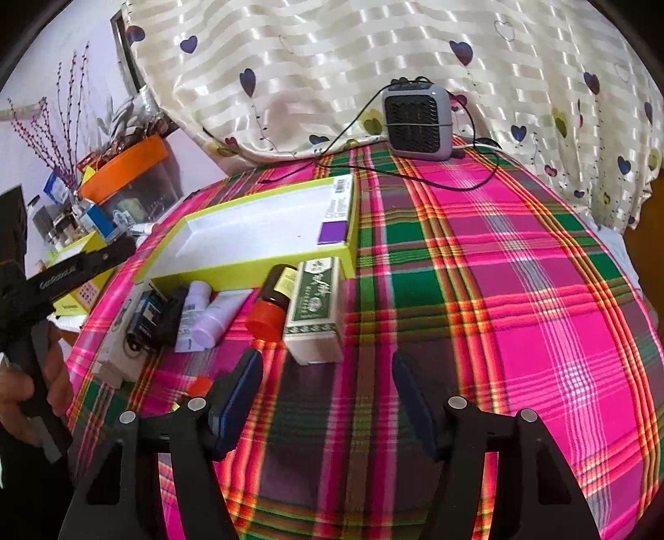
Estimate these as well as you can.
Q: Give me the range from the camera to the spot at pixel column 294, row 306. Answer in a sentence.
A: The spot at pixel column 294, row 306 appears at a camera distance of 0.16 m.
Q: Tell me how far into the scene the spot at pixel column 164, row 304 sits, measured from the camera. Answer in a sentence.
A: The camera sees the spot at pixel column 164, row 304 at a depth of 0.22 m.
Q: distance camera the spot at pixel column 135, row 217
Answer in a sentence.
A: In camera coordinates, the spot at pixel column 135, row 217 has a depth of 0.50 m.
Q: Compute the depth of the spot at pixel column 309, row 317 in camera coordinates. Answer in a sentence.
A: The distance from the camera to the spot at pixel column 309, row 317 comes out to 0.15 m.
Q: Is the spot at pixel column 418, row 334 set back farther from the camera than the spot at pixel column 229, row 310? (yes/no)
A: No
Q: Range to the spot at pixel column 496, row 284? Answer in a sentence.
A: The camera is separated from the spot at pixel column 496, row 284 by 0.17 m.
Q: Quick check: how far is the spot at pixel column 164, row 304 from the spot at pixel column 496, row 284? Answer in a sentence.
A: The direct distance between the spot at pixel column 164, row 304 and the spot at pixel column 496, row 284 works out to 0.30 m.
